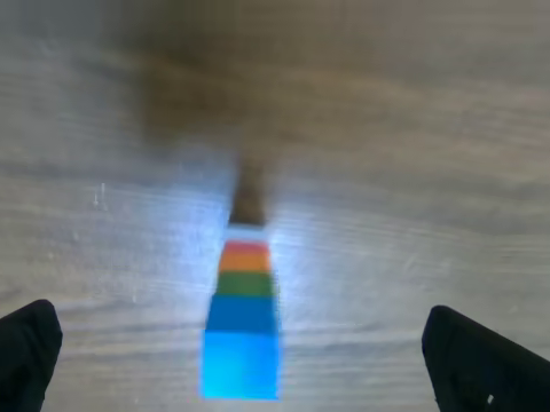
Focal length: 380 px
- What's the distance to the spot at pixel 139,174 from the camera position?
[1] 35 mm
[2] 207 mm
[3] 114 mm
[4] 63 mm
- [2] 207 mm
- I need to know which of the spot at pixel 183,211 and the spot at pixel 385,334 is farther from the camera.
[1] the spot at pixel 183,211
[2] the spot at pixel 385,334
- [2] the spot at pixel 385,334
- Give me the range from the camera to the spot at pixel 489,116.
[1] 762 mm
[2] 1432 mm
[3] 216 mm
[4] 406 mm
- [3] 216 mm
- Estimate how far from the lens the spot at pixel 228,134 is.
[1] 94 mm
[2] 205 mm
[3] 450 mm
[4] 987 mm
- [2] 205 mm
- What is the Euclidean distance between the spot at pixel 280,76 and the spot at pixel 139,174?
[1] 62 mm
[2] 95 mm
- [2] 95 mm
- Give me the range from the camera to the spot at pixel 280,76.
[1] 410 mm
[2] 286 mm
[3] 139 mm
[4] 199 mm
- [4] 199 mm
